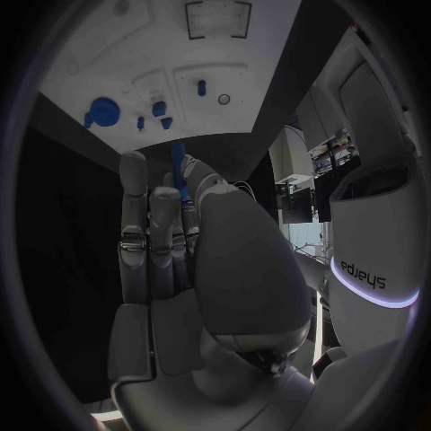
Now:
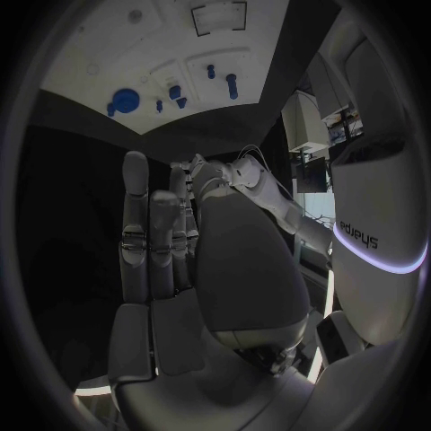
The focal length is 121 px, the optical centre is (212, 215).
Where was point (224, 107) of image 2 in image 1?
[213, 134]
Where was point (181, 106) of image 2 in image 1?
[166, 127]
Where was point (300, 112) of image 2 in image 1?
[286, 145]
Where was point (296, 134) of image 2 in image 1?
[282, 166]
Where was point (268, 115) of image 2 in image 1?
[260, 146]
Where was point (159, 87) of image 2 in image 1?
[142, 101]
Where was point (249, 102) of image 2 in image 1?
[240, 131]
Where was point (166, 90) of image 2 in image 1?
[150, 105]
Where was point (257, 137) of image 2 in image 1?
[245, 170]
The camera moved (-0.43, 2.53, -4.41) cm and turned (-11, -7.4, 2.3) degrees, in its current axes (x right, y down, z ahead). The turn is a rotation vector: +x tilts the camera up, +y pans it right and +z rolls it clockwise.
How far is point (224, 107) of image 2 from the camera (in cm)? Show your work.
Match in image 1: (213, 134)
Lens distortion: too large to triangulate
Depth ≈ 29.3 cm
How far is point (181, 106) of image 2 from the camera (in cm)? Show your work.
Match in image 1: (166, 127)
Lens distortion: too large to triangulate
Depth ≈ 23.3 cm
